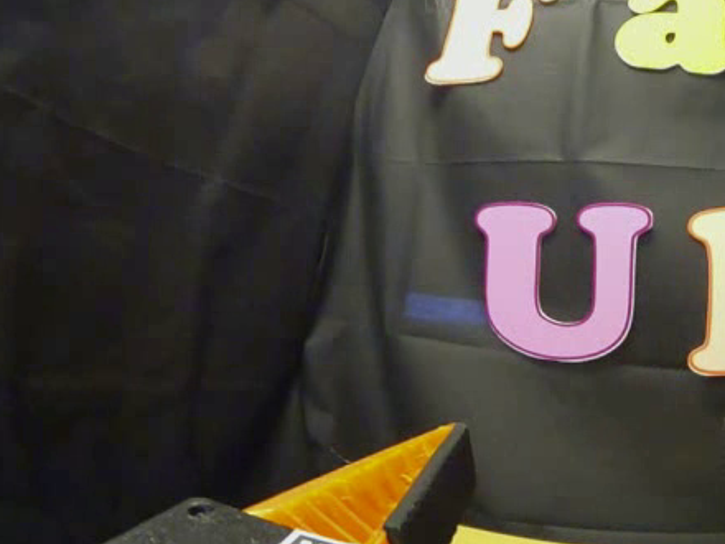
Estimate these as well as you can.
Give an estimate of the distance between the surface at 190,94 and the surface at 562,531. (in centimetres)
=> 95.1cm.
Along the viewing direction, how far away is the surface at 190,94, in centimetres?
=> 71.2cm.
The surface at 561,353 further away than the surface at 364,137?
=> No.
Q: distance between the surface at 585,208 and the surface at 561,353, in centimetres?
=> 27.4cm.
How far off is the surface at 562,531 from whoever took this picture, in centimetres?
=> 75.2cm.
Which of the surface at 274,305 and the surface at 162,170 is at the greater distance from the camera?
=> The surface at 274,305.
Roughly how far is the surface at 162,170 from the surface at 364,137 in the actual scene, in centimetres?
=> 54.0cm.
